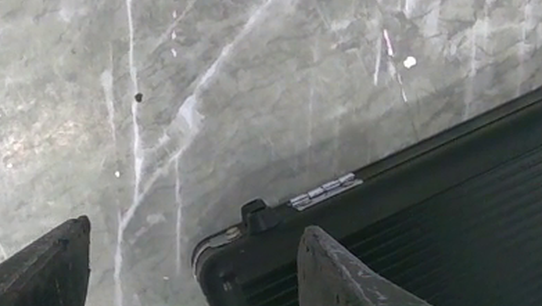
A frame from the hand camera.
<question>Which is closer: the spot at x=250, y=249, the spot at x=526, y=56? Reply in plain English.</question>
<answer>the spot at x=250, y=249</answer>
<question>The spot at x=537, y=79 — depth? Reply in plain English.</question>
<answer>Around 13.5in.</answer>
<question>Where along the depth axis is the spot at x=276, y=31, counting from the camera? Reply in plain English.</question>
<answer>The spot at x=276, y=31 sits about 12.3in away.</answer>
